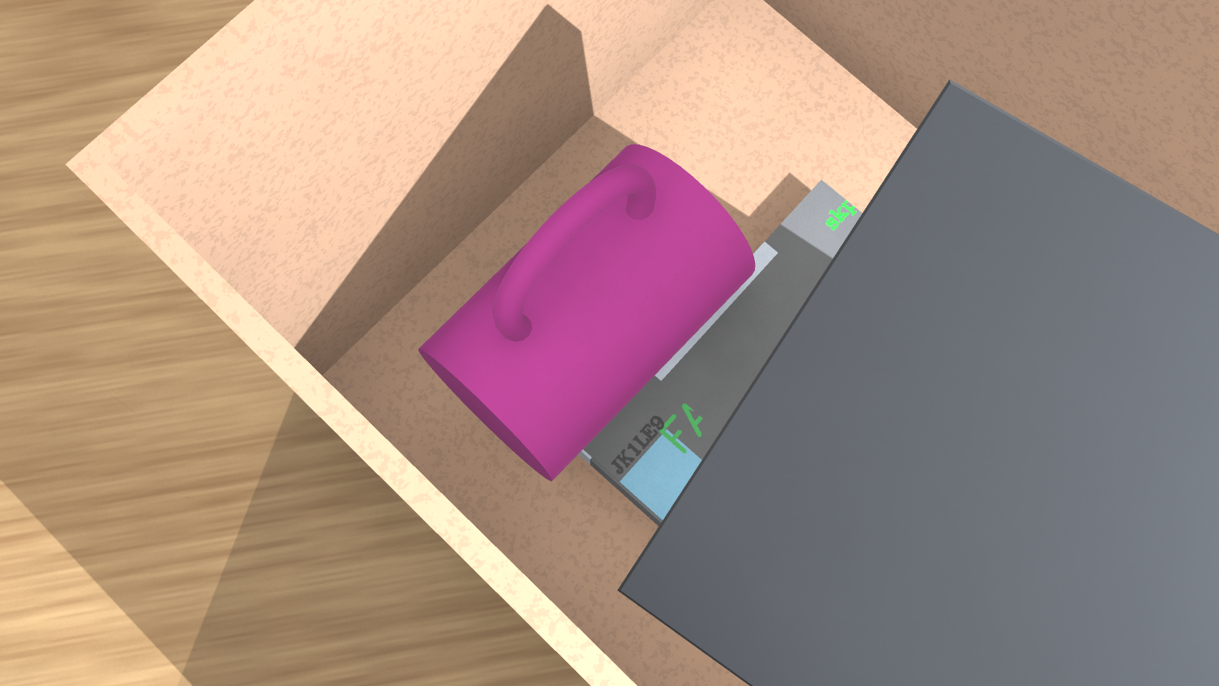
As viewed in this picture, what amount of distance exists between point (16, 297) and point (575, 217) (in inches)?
9.94

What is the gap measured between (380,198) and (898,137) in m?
0.23

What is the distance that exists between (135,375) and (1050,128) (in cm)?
36.4

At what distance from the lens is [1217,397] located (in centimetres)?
26.6

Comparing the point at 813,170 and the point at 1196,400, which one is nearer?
the point at 1196,400

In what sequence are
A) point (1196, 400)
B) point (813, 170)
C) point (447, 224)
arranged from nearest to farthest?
point (1196, 400) → point (447, 224) → point (813, 170)

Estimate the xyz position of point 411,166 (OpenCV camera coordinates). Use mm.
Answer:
(-66, -59, 402)

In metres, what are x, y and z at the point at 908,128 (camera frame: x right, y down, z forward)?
(0.126, -0.091, 0.510)

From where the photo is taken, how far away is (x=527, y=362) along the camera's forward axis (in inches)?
16.26

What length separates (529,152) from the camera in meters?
0.48

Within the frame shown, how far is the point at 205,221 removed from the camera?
0.32 meters

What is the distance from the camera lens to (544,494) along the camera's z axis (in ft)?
1.54

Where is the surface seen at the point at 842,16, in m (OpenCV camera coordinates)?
(0.094, -0.132, 0.488)

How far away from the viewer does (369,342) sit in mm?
485

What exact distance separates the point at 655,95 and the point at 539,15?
4.95 inches

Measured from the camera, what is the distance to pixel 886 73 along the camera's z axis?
495mm

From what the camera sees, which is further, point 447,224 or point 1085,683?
point 447,224

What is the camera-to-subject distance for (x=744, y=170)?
0.51m

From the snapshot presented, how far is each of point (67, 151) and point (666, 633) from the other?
31.7 centimetres

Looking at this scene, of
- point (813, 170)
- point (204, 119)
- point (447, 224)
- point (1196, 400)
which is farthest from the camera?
point (813, 170)

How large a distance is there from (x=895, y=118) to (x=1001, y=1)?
0.348ft

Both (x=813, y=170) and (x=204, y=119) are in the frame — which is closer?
(x=204, y=119)

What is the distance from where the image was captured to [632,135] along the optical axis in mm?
508
